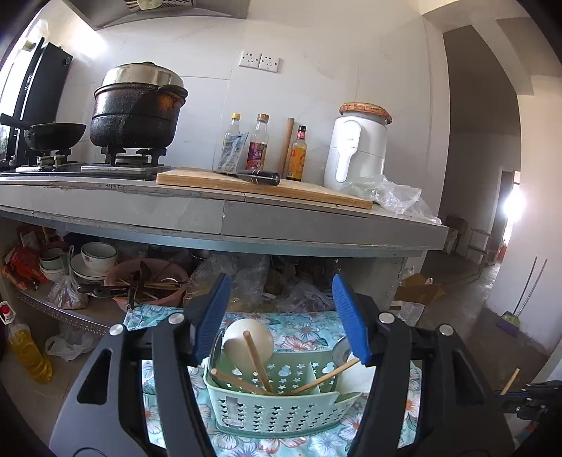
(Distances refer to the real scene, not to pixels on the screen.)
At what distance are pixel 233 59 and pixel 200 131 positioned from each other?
36.2 cm

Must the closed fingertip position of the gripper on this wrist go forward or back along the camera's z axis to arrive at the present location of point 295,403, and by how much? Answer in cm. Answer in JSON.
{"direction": "forward", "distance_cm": 2.8}

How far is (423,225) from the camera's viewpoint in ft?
1.505

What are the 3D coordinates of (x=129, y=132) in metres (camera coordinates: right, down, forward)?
(-0.355, -0.210, 0.374)

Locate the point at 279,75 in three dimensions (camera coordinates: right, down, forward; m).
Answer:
(-0.012, -0.653, 0.788)

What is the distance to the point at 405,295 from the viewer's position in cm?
80.8

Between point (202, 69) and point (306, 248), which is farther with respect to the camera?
point (202, 69)

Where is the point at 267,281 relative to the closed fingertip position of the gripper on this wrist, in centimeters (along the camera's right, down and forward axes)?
(-5.1, 16.9, 60.6)

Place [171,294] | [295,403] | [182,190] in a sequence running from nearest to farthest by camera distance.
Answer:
[295,403] → [182,190] → [171,294]

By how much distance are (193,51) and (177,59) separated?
0.253 ft

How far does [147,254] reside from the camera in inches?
26.40

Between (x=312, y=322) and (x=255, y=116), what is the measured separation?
2.586 ft

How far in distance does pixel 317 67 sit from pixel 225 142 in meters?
0.578

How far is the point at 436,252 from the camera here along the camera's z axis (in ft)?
10.947

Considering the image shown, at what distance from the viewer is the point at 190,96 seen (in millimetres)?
731

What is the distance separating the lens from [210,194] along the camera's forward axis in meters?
0.321

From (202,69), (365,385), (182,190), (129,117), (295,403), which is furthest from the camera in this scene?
(202,69)

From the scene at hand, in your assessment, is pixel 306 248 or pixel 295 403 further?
pixel 306 248

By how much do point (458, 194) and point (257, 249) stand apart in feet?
15.633

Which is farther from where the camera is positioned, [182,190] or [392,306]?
[392,306]

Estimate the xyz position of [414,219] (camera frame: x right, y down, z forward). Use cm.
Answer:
(32.7, -1.1, 46.4)

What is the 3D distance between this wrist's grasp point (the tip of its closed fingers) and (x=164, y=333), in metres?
0.079

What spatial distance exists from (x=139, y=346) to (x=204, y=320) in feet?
0.104

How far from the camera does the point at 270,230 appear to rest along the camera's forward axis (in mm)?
360

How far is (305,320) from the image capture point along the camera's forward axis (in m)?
0.485

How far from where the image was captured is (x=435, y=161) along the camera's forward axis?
112.9cm

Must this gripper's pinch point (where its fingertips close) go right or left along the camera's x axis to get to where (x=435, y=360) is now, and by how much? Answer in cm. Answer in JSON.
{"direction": "right", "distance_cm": 6.1}
